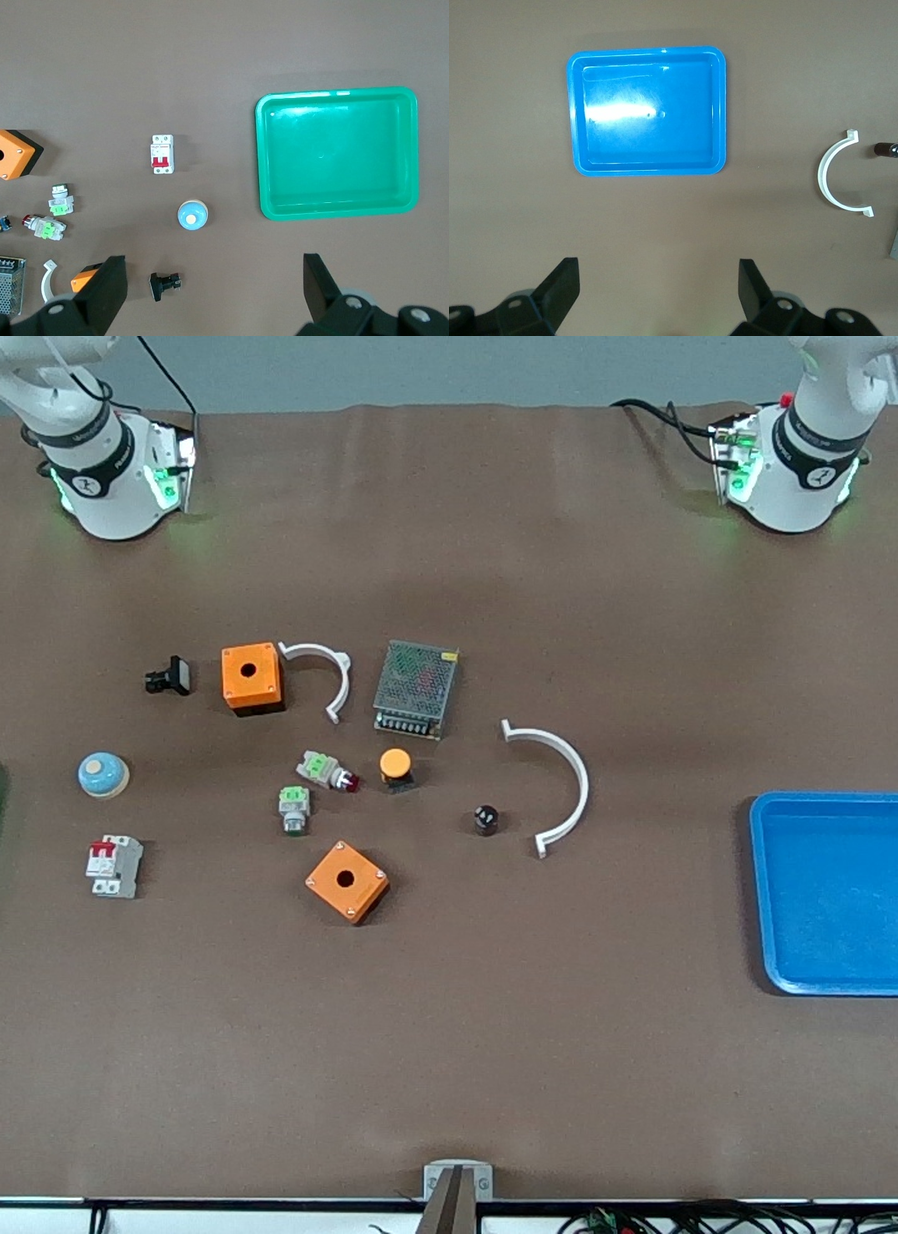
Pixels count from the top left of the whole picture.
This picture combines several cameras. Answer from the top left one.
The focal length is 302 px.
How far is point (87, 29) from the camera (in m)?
0.62
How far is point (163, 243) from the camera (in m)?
0.66
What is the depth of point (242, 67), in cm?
63.0
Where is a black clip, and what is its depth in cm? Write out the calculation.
Position in the image: (164, 284)
Endpoints: (150, 287), (180, 287)
Size in pixels = 180 - 150 = 30 px
Physical size ~ 6.2 cm
Distance = focal length * physical size / size in pixels = 302 * 6.2 / 30 = 62.4 cm
